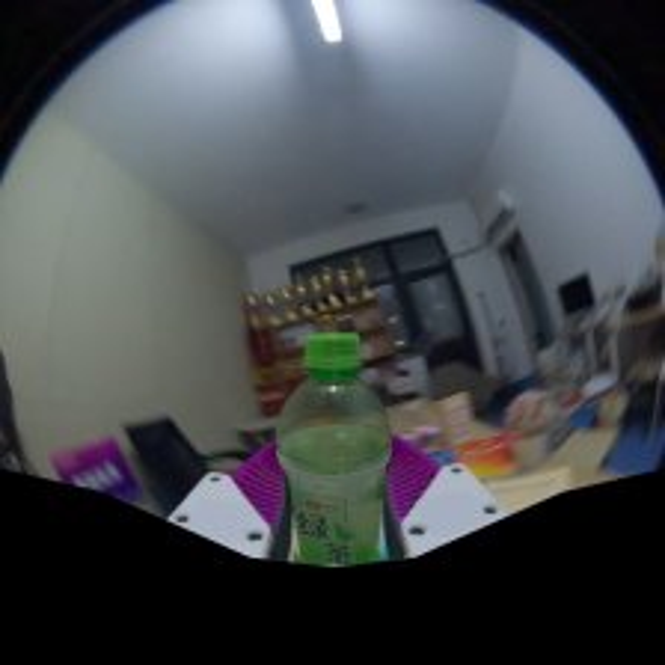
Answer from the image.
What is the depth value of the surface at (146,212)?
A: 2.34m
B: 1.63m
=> B: 1.63m
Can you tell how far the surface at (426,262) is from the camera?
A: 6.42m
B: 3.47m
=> B: 3.47m
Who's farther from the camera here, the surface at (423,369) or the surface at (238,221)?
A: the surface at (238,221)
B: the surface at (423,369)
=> B: the surface at (423,369)
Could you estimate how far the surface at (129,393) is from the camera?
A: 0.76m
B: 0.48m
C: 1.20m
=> C: 1.20m
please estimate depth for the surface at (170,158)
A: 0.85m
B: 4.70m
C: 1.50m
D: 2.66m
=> C: 1.50m
